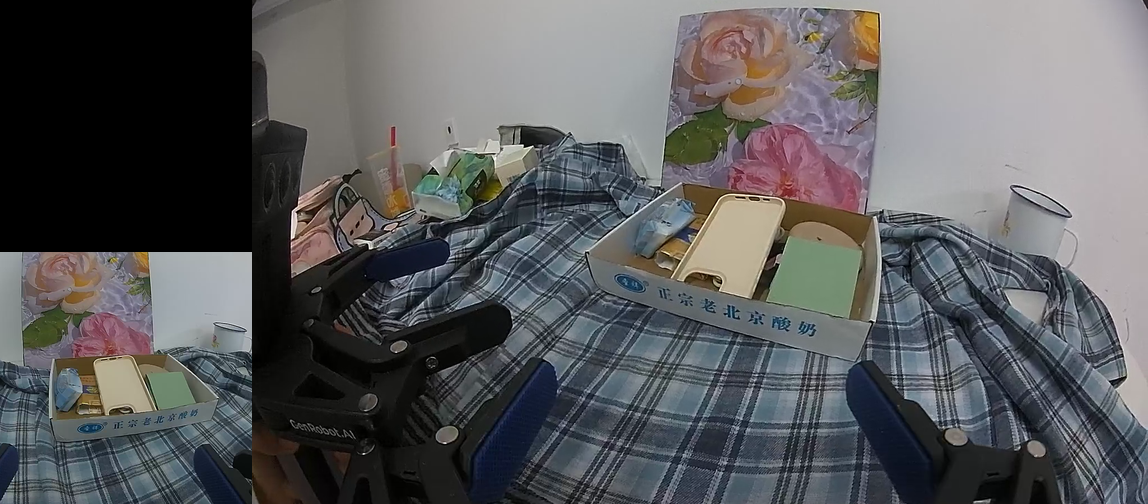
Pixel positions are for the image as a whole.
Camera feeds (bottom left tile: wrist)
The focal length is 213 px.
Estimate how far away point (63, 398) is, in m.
0.301
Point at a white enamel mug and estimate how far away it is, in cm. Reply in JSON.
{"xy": [229, 337], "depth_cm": 50.0}
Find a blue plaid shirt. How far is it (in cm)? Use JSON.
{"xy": [107, 482], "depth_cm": 20.8}
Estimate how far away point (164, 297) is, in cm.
54.8
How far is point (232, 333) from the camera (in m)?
0.491
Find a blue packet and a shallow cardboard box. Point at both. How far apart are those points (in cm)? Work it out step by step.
Blue packet: at (67, 389), depth ≈ 29.7 cm
Shallow cardboard box: at (134, 424), depth ≈ 26.2 cm
Gap across the image ≈ 10.0 cm
Depth gap = 29.7 − 26.2 = 3.5 cm
Total distance = √(gap across the image² + depth gap²) = √(10.0² + 3.5²) = 10.6 cm
